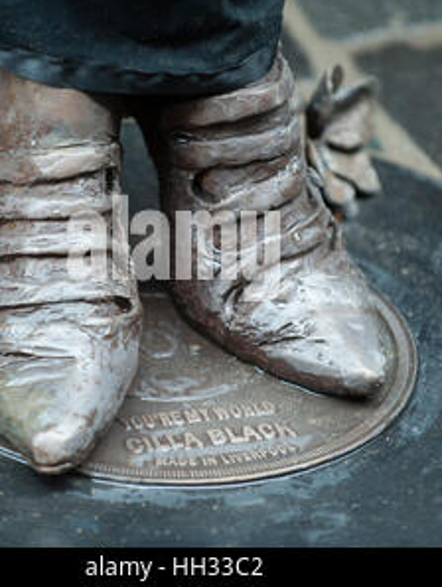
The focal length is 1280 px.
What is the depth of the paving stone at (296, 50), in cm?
234.8
